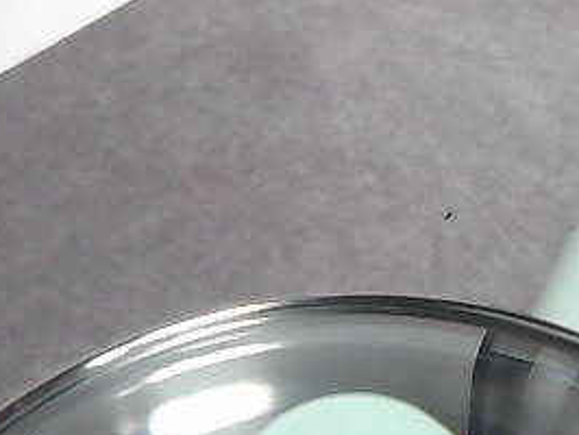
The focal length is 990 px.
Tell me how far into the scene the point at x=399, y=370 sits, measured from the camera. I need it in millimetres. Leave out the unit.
193
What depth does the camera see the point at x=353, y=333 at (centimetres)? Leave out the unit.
19.5
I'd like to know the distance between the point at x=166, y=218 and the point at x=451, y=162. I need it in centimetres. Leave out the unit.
14.4
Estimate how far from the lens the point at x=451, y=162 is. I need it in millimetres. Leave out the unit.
492
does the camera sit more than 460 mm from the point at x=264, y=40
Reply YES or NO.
YES.
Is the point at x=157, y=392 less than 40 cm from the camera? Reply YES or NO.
YES.
